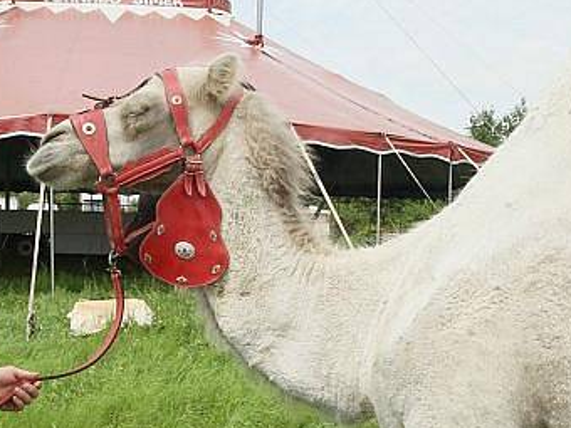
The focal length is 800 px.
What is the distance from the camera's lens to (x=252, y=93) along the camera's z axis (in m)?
2.93

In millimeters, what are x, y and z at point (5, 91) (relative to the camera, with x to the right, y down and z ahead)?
(-3621, -1591, 10254)

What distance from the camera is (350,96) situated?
14.1 meters

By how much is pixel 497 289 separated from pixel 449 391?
27 centimetres

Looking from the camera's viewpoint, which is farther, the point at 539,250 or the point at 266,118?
the point at 266,118

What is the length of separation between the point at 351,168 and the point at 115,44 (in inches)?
210

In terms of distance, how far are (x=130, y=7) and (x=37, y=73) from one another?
3948 millimetres

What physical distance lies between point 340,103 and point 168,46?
10.1 feet

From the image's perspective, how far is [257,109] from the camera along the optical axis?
2.92 meters

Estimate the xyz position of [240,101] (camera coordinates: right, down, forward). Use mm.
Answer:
(-163, -402, 2916)

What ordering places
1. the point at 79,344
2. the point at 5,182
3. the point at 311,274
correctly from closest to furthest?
the point at 311,274 → the point at 79,344 → the point at 5,182

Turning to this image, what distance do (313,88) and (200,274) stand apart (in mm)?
10151

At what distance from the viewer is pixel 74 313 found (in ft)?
25.3

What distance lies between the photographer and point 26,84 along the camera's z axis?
10.5 meters

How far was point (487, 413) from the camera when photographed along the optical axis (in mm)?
1892

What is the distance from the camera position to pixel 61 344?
6.80m

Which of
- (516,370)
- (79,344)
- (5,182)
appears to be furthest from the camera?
(5,182)

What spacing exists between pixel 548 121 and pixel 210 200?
1.11 metres

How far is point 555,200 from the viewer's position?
2.05 meters

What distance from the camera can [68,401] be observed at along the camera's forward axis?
5.11m

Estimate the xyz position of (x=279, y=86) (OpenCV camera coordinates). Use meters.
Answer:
(-0.10, -1.89, 12.12)

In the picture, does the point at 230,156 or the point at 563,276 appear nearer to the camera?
the point at 563,276

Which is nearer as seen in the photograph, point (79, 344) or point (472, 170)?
point (79, 344)
